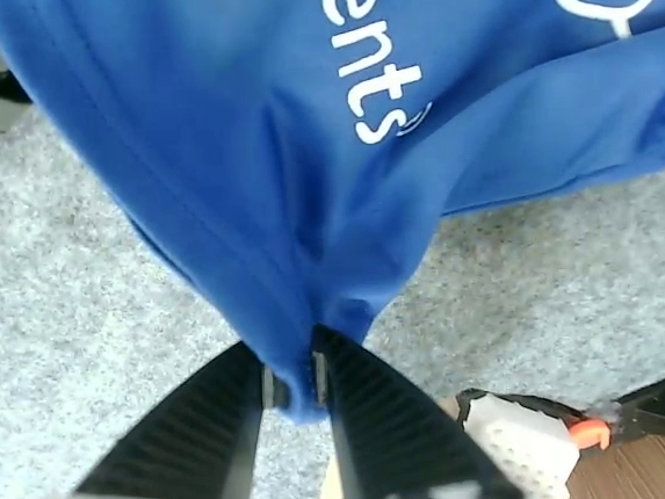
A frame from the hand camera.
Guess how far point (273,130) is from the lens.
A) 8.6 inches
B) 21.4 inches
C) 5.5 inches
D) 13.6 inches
C

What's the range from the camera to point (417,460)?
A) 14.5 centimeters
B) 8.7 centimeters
B

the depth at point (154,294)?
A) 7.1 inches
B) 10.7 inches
A

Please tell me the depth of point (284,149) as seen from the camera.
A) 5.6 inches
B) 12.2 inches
A

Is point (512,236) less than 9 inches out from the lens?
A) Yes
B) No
A

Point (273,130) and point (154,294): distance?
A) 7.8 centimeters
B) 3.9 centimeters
A

